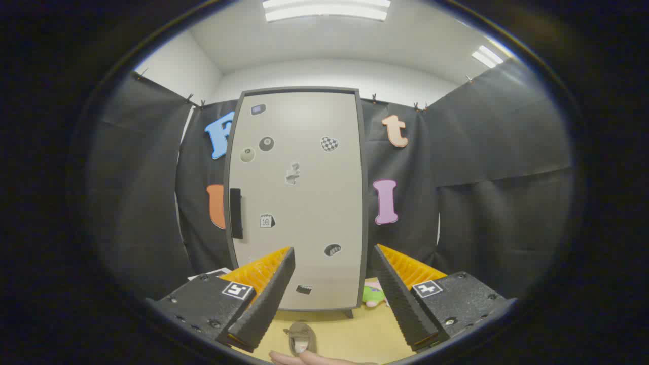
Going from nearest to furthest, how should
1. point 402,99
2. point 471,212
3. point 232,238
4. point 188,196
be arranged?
point 232,238
point 471,212
point 188,196
point 402,99

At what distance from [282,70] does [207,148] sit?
56.02 inches

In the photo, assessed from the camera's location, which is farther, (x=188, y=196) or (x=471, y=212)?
(x=188, y=196)

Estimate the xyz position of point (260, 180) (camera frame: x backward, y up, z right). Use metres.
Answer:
(-0.407, 0.025, -0.180)

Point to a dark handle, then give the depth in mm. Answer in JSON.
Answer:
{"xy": [236, 213], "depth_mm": 380}

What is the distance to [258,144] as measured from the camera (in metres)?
0.412

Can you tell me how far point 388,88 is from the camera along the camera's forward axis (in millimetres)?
1417

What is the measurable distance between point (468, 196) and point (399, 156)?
61.2 centimetres

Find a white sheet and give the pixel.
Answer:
[224, 271]

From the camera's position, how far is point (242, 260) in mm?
383

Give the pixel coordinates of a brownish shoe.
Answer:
(301, 338)

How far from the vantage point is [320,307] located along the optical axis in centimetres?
39.3

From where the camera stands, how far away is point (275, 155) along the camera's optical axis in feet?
1.358

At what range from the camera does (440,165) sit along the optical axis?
83.6 centimetres

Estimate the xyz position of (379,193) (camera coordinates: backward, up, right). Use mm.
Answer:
(-1128, -35, 350)

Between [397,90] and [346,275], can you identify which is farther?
[397,90]

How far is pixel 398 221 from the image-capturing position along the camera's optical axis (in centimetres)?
113.8

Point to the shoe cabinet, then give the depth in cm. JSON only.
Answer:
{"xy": [299, 197], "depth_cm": 41.3}

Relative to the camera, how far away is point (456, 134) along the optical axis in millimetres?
673

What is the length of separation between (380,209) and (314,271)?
2.733ft

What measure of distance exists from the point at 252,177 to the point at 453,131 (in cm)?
100.2
